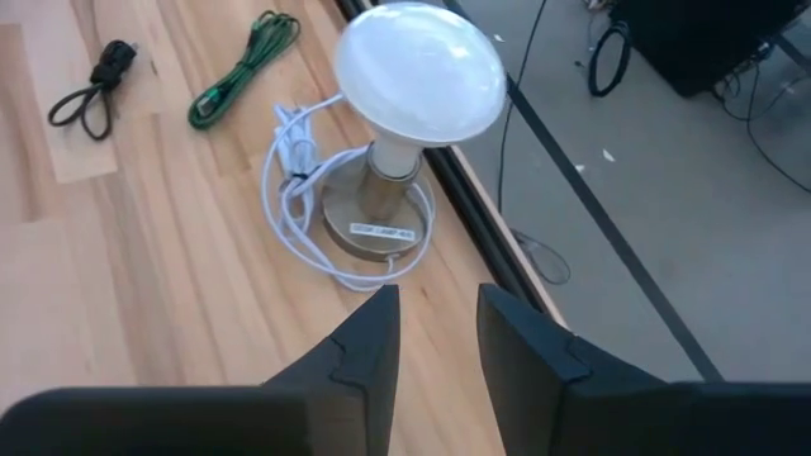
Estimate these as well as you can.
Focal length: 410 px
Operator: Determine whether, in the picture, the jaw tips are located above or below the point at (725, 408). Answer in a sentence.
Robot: The jaw tips appear above the point at (725, 408) in the picture.
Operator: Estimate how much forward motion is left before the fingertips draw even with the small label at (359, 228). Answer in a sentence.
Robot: In the gripper's forward direction, the gap from the tips to the small label at (359, 228) measures 216 mm.
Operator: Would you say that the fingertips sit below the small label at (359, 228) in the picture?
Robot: Yep.
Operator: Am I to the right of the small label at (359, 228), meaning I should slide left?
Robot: yep
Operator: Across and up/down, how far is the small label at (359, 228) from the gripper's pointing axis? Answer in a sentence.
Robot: The alignment correction needed for the small label at (359, 228) in the gripper frame is 46 mm to the left and 60 mm down.
